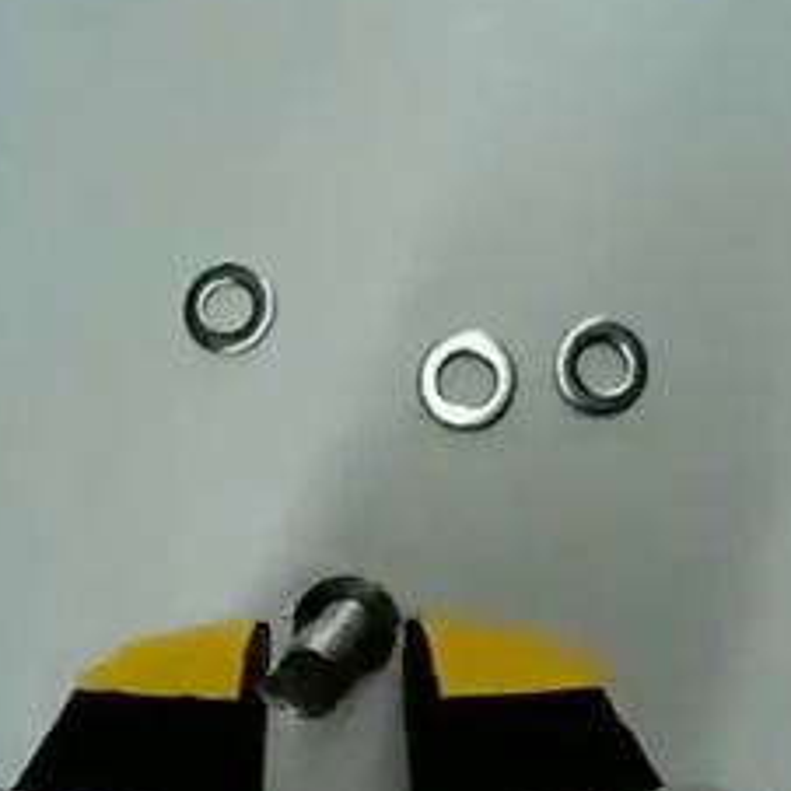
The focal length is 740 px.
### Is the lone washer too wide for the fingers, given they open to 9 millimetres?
Yes

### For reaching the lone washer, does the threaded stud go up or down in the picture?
Up

